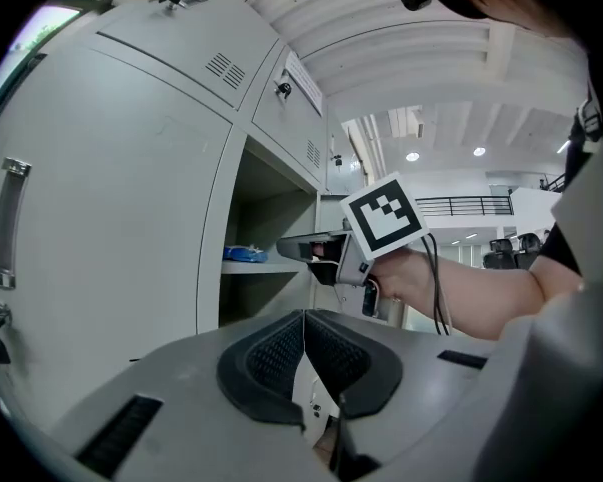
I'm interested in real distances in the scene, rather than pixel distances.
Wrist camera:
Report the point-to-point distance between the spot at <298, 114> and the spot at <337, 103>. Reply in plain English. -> Roughly 1.48 m.
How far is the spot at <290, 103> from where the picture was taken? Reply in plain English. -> Roughly 0.30 m from the viewpoint.
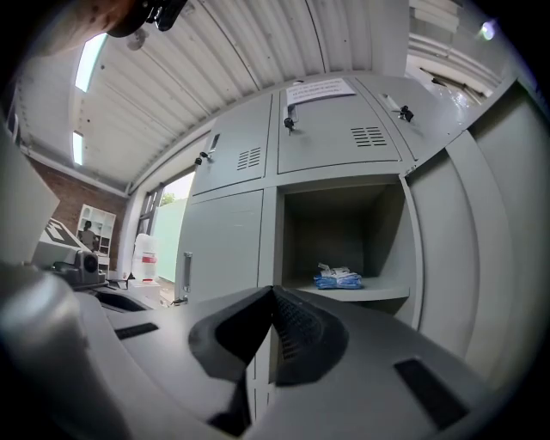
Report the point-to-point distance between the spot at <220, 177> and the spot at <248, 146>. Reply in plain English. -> Roughly 0.12 m.
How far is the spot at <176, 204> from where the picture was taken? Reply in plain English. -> Roughly 1.74 m from the viewpoint.
